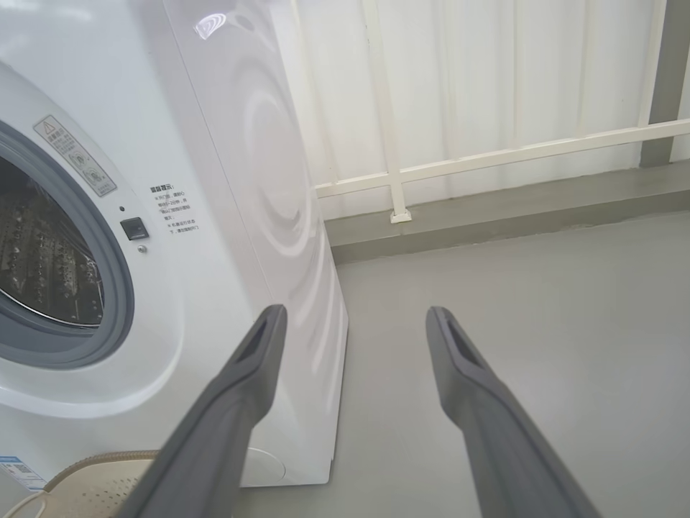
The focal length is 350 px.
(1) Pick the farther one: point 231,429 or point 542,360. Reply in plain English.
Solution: Comparing point 542,360 and point 231,429, the more distant object is point 542,360.
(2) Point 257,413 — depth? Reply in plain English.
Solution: The z-distance from the camera to point 257,413 is 8.2 cm.
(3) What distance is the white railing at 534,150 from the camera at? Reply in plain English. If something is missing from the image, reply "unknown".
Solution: The z-distance from the camera to the white railing at 534,150 is 115.6 cm.
